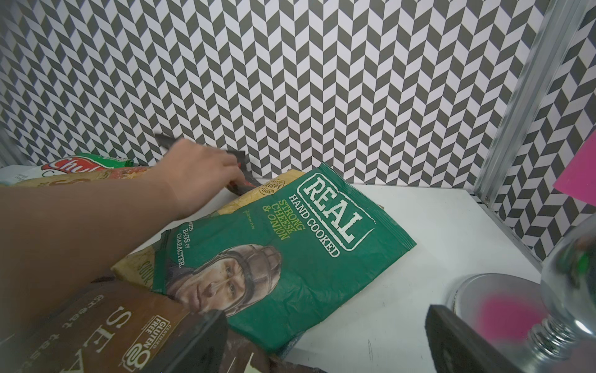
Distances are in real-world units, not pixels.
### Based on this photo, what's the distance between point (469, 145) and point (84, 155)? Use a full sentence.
The straight-line distance between point (469, 145) and point (84, 155) is 92.7 centimetres.

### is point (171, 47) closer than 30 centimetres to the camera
Nope.

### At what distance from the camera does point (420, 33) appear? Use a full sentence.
Judging by eye, point (420, 33) is 35.2 centimetres from the camera.

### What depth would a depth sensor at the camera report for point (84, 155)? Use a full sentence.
Point (84, 155) sits 54.7 centimetres from the camera.

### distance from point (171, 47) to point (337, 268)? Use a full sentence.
The 3D distance between point (171, 47) and point (337, 268) comes to 48.8 centimetres.

